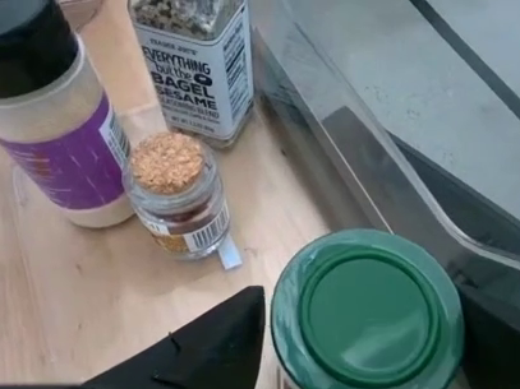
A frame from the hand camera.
Q: How much does the wrist need to advance for the fingertips to be even with the everything bagel sesame jar @ (193, 63)? Report lengths in cm.
A: 10.9 cm
Q: How much does the wrist need to advance for the fingertips to be even with the small cork-topped jar @ (173, 190)? Report lengths in cm.
A: 7.0 cm
Q: How much does the wrist need to advance for the fingertips to be even with the purple-labelled shaker? Report lengths in cm.
A: 5.5 cm
Q: Checking: how far is the green-lidded jar @ (367, 316) from my camera right now? Report lengths in cm.
A: 8.8 cm
Q: Which way and how far, horizontally and vertically, to line the fingers up with the small cork-topped jar @ (173, 190)? Report lengths in cm.
A: 7.0 cm to the left; 1.1 cm up
Q: how much sideways and how much vertical for the gripper to target the everything bagel sesame jar @ (193, 63)
Report lengths in cm.
A: 6.7 cm to the left; 6.1 cm up
Q: Checking alignment with the purple-labelled shaker: does the arm go left or right?
A: left
